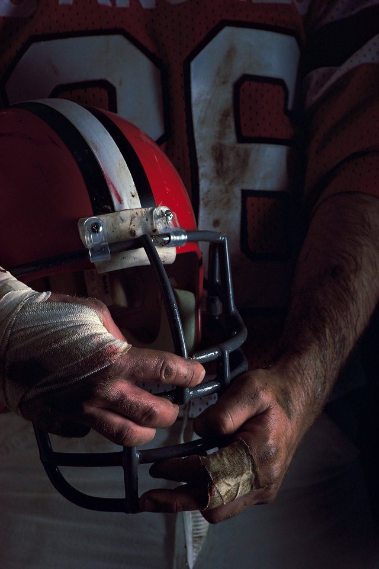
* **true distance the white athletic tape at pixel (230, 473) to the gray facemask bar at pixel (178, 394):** 6.5 cm
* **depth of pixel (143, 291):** 72.3 cm
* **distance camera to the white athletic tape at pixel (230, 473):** 51.7 cm
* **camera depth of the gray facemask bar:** 51.3 cm
